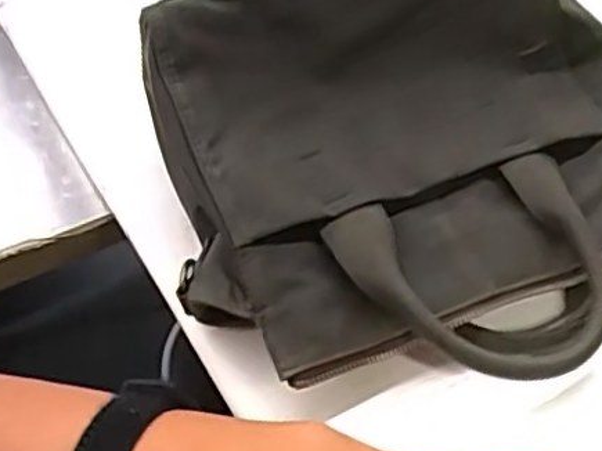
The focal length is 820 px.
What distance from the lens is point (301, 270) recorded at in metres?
0.391

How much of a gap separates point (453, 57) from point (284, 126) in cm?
11.1

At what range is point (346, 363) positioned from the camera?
15.10 inches

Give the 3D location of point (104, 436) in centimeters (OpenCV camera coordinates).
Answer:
(-6.8, 7.2, 28.2)

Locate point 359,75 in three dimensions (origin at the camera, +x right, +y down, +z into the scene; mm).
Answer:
(32, -83, 450)

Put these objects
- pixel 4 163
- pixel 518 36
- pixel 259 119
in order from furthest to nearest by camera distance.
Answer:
pixel 4 163
pixel 518 36
pixel 259 119

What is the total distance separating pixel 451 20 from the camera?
0.464m

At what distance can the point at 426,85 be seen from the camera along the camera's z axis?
45.7 centimetres

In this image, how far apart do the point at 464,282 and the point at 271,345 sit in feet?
0.333

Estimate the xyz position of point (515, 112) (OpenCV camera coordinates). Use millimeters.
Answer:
(118, -63, 454)

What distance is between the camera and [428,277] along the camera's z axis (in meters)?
0.413

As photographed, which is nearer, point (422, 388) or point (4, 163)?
point (422, 388)

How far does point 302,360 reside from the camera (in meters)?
0.379

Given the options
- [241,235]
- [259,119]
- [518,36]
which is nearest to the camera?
[241,235]

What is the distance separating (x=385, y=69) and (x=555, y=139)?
0.326 ft

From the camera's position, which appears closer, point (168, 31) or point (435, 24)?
point (168, 31)

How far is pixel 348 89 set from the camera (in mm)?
446

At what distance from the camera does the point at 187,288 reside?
0.403m

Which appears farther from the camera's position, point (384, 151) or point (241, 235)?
point (384, 151)

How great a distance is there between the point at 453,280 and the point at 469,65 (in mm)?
132

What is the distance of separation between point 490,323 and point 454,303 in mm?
19

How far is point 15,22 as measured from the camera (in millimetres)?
632

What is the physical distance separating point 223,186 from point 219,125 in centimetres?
3.7
